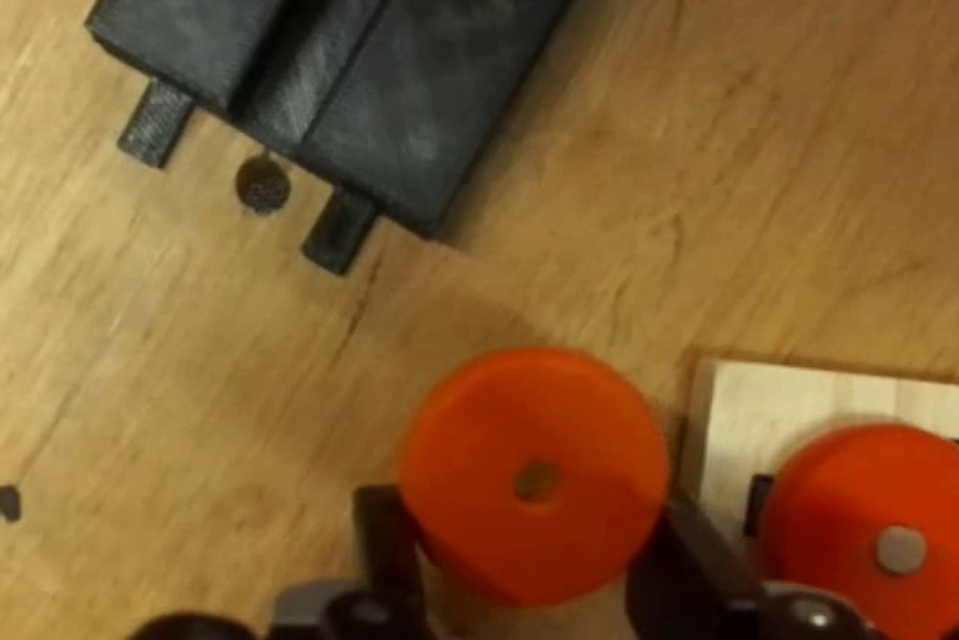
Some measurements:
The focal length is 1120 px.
1. How wide does the hand have to open to take the orange disc at pixel (533, 451) (cm)? Tell me briefly.
About 3.7 cm, judging by the image.
